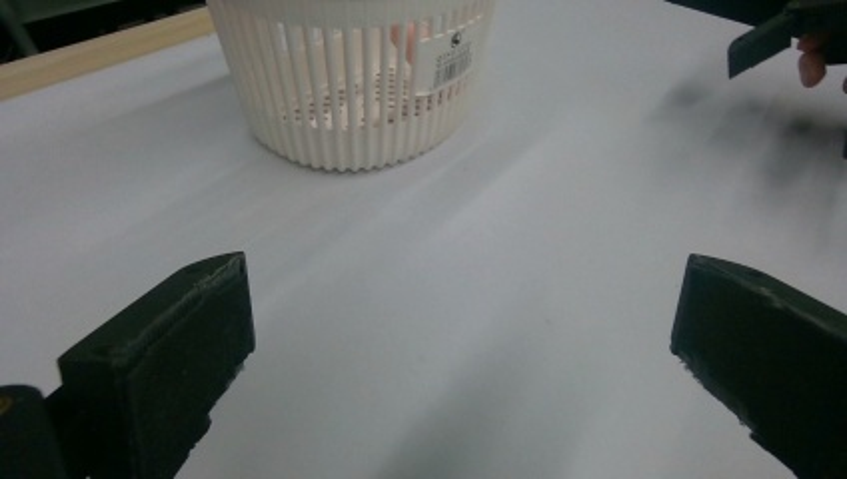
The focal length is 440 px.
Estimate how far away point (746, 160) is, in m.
0.286
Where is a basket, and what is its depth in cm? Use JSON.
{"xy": [354, 70], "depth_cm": 19.4}
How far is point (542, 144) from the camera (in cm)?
27.9
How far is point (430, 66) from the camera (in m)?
0.209
